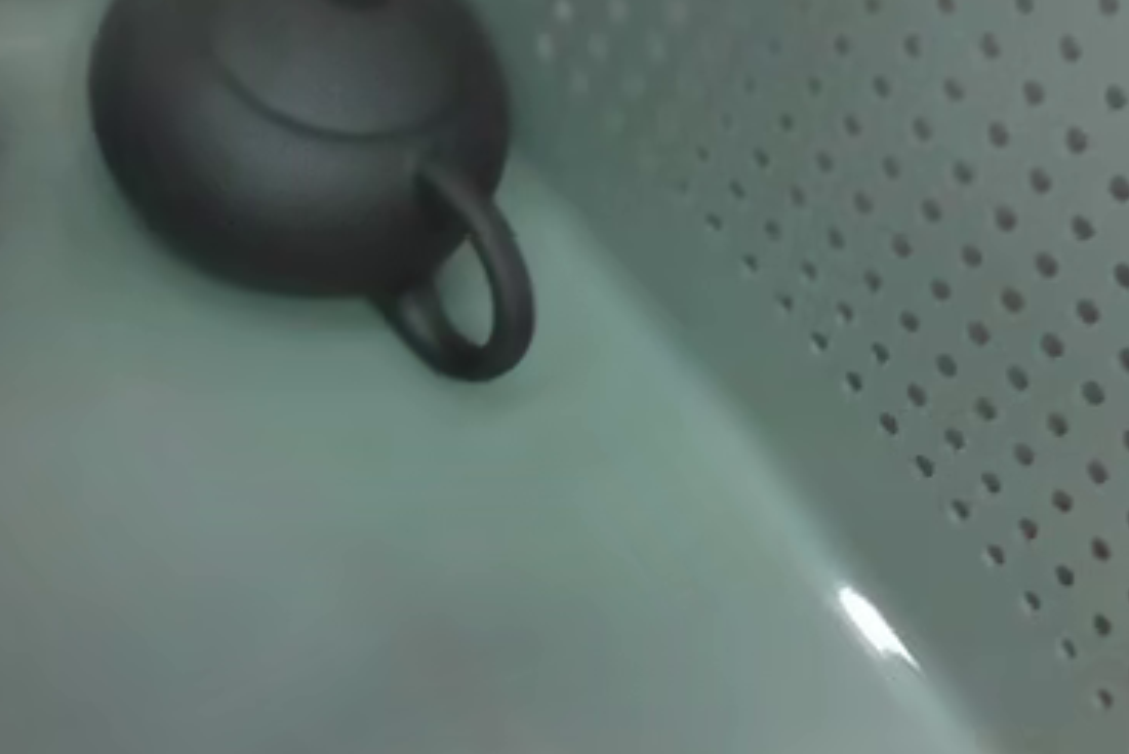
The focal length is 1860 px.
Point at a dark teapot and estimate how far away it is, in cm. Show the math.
Location: (299, 112)
Edge pixels: (107, 14), (497, 181)
Size in pixels = √((497 − 107)² + (181 − 14)²) = 424 px
Real size ≈ 7.9 cm
Depth = focal length × real size ÷ size in pixels = 1860 × 7.9 ÷ 424 = 34.7 cm
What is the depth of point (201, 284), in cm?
35.9
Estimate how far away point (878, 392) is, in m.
0.343
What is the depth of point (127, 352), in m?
0.347
